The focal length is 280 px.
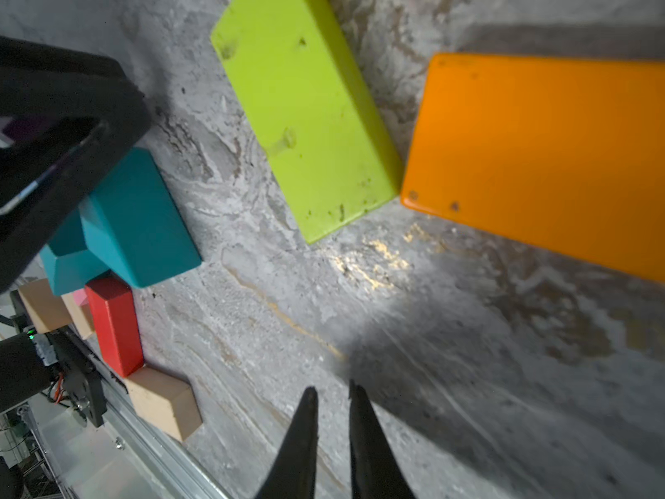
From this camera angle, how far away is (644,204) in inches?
1.76

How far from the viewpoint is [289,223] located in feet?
0.323

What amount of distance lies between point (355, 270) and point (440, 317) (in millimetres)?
28

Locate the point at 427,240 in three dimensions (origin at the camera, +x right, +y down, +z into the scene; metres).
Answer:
(0.026, -0.002, 0.076)

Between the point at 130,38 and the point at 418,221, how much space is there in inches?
5.35

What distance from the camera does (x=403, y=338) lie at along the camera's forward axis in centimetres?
8.8

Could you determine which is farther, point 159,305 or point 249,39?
point 159,305

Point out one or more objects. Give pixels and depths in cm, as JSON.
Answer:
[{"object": "orange block", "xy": [576, 164], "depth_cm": 4.8}, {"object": "teal wedge", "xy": [139, 216], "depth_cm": 11.8}]

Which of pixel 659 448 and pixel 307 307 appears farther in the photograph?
pixel 307 307

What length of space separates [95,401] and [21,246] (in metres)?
0.255

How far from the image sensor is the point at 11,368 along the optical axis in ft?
0.925

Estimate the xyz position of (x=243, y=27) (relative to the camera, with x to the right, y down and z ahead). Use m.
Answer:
(-0.023, -0.054, 0.071)

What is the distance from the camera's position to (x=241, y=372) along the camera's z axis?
0.139 metres

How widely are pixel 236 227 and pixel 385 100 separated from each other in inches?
2.84

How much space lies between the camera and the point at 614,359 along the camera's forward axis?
2.44 inches

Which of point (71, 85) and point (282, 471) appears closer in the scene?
point (282, 471)

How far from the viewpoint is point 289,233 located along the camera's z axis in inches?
3.93

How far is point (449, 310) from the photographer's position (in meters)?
0.078
